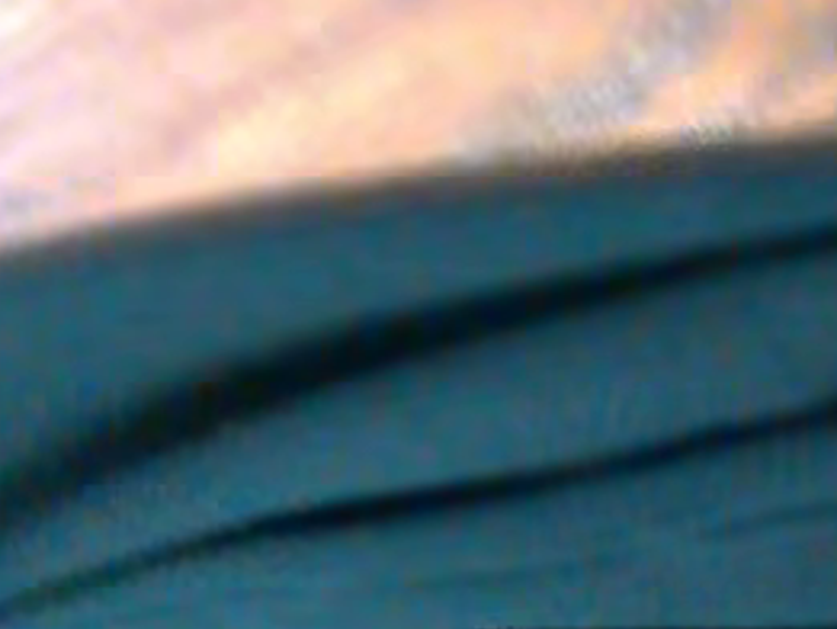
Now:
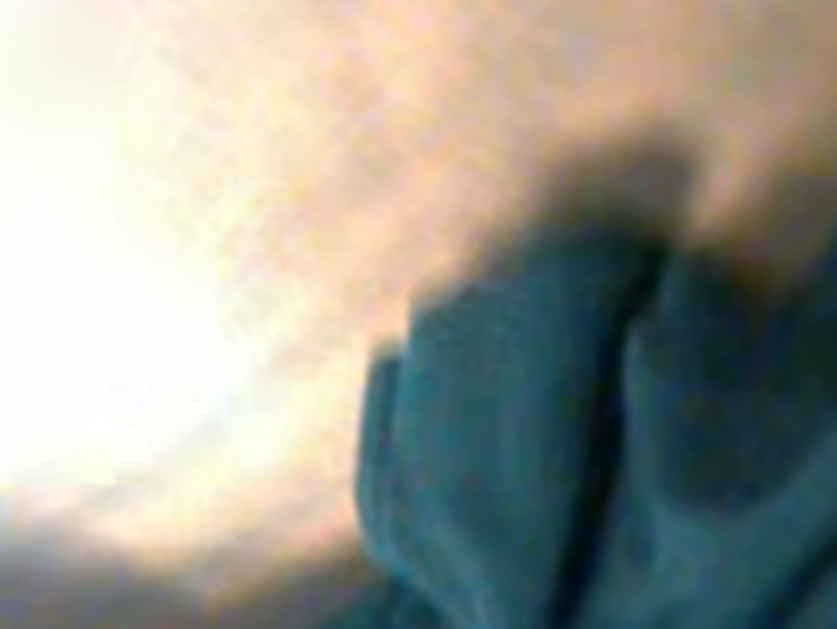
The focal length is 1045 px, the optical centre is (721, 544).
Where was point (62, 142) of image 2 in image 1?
out of view
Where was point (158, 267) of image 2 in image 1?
out of view
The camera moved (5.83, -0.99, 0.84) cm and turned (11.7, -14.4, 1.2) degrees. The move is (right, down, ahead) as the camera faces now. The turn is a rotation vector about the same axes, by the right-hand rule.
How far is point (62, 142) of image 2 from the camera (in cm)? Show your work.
Match in image 1: out of view, so can't triangulate
Estimated depth: about 24.1 cm
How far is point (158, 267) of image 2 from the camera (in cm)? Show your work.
Match in image 1: out of view, so can't triangulate
Estimated depth: about 23.2 cm
